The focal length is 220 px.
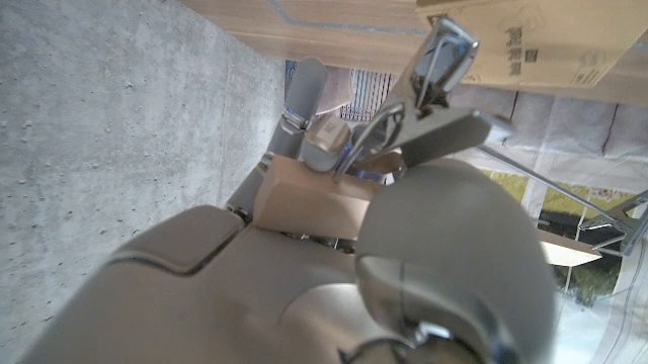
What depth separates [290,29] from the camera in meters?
0.463

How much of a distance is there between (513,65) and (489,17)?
0.105 metres

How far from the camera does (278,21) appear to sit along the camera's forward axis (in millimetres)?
435

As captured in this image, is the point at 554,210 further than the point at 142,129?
Yes

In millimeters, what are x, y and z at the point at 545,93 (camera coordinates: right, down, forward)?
(502, -206, 520)

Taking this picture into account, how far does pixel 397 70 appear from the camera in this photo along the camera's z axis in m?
0.575

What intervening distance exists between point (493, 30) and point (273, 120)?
75.6 cm

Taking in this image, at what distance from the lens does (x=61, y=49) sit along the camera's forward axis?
0.320 metres

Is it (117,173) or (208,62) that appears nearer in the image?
(117,173)

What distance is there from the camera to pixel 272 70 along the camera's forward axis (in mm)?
774

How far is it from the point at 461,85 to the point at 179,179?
2.452ft

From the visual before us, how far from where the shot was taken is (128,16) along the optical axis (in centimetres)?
37.9

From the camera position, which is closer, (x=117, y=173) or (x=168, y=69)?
(x=117, y=173)

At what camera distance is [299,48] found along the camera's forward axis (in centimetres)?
56.6

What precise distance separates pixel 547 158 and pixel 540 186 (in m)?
0.065

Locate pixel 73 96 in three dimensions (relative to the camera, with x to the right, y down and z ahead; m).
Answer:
(-0.386, -0.131, 0.341)

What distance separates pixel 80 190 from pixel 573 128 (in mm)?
1001

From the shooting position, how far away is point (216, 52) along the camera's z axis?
55.3 cm

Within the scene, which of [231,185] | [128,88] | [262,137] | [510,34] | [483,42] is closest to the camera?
[510,34]

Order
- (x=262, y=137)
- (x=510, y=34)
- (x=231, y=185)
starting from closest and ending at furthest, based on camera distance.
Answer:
(x=510, y=34) → (x=231, y=185) → (x=262, y=137)

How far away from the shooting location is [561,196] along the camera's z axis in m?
0.541

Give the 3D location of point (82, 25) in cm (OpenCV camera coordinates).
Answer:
(-36.3, -22.4, 33.3)

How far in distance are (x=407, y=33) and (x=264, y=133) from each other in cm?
57.3
